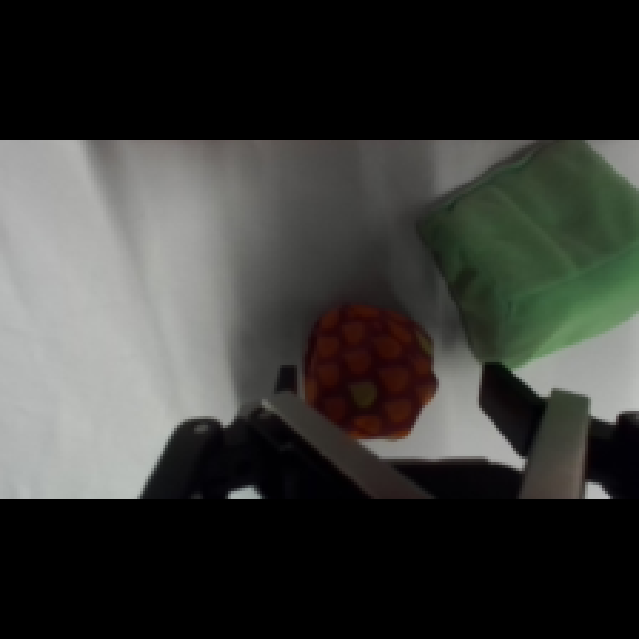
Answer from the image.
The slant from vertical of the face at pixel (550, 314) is 73°.
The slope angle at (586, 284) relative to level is 5°.
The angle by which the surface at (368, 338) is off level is 46°.
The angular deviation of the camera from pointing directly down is 16°.
